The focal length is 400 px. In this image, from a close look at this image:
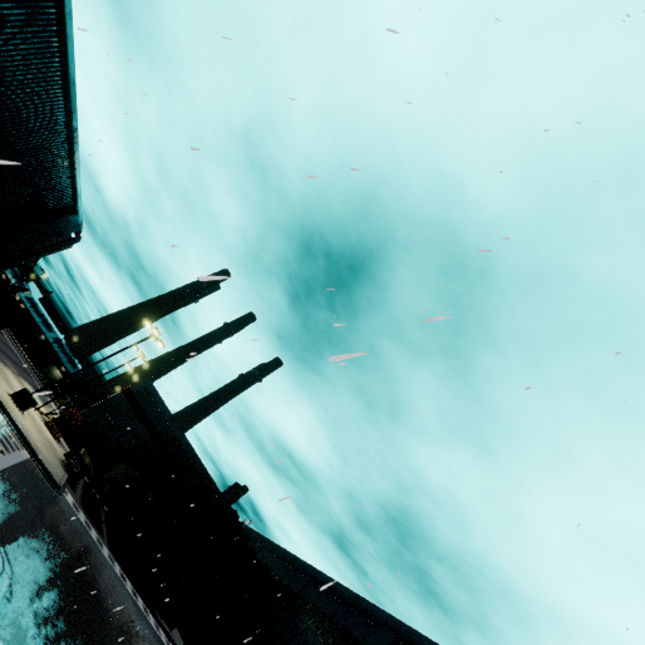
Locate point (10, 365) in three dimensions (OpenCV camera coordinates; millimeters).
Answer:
(-34093, 4885, 44521)

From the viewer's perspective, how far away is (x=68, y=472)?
3067cm

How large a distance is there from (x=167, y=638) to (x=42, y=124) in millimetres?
33452

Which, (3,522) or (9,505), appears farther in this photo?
(9,505)

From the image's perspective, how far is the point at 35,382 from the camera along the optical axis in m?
69.0

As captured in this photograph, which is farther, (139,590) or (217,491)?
(217,491)

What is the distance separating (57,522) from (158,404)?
33.2 meters

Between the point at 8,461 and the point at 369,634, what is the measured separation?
22.6 m

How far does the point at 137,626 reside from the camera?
20344 millimetres

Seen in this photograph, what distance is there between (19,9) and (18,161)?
292cm

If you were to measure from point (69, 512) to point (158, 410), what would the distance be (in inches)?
1116

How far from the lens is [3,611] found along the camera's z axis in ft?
26.7

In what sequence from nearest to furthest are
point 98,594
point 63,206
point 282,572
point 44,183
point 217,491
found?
point 44,183 → point 63,206 → point 98,594 → point 282,572 → point 217,491

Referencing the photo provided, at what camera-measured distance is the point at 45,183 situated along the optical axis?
8.00 m

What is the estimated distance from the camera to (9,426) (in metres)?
22.0

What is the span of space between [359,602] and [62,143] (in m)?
30.9

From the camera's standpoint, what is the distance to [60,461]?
30911mm

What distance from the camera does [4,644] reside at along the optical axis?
24.8 feet

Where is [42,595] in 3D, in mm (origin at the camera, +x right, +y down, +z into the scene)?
(-7751, 7575, 10913)

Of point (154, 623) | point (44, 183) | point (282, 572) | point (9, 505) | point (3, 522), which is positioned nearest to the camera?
point (44, 183)

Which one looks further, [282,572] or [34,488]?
[282,572]

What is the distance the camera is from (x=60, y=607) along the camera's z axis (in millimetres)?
11658

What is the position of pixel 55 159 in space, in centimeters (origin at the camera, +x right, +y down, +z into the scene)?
(-482, -291, 753)
